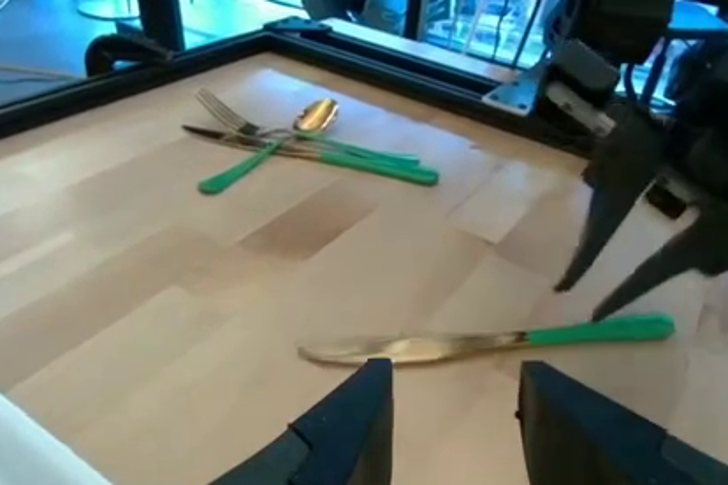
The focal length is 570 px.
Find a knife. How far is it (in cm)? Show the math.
Position in the image: (487, 338)
Edge pixels: (307, 359), (673, 325)
Apparent size = sqrt((673 - 307)^2 + (359 - 325)^2) = 368 px
Physical size ≈ 22.6 cm
Distance from the camera = focal length * physical size / apparent size = 570 * 22.6 / 368 = 35.0 cm
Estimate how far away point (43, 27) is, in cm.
342.4
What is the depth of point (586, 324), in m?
0.349
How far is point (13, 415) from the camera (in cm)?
20.5
